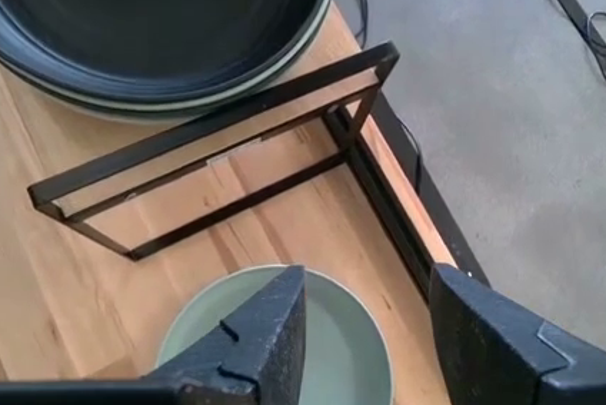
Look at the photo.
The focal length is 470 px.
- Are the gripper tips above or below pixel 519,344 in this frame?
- Above.
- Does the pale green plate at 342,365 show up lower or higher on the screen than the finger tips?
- Lower.
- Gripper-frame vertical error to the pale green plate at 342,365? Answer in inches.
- Down: 8.2 inches.
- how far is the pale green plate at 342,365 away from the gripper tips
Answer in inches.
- Approximately 12.0 inches.
